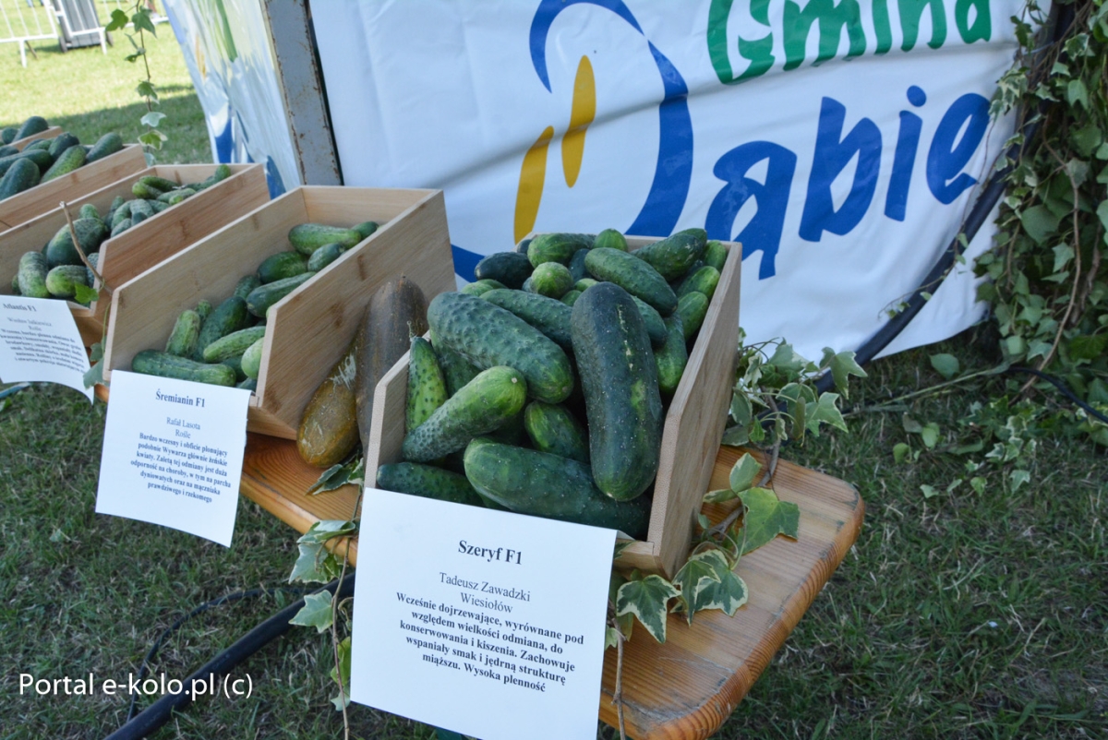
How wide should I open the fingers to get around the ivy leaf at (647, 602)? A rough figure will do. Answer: 0.05 metres
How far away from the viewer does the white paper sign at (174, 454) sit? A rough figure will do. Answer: 0.84 metres
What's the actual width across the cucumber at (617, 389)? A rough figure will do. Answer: 0.05 metres
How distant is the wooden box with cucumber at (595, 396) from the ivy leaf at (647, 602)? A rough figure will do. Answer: 0.15 metres
